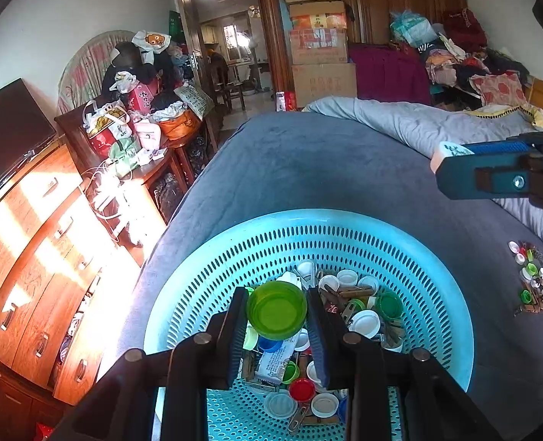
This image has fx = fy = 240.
Is the separation between the bedspread at column 313, row 169 and the camera under 30cm? Answer yes or no.
No
Roughly how far is pixel column 175, row 162 from pixel column 393, row 260 in the actual scene?
Approx. 136.1cm
Is the green cap at column 277, row 308 less than 4.7cm away from where the picture was taken? Answer yes or no.
No
Could you estimate how far the white cap at column 452, row 150 is from the camera?
Approx. 7.6cm
At which pixel can you see the round turquoise perforated basket, and how far away, in centimeters?
column 428, row 261, 22.8cm
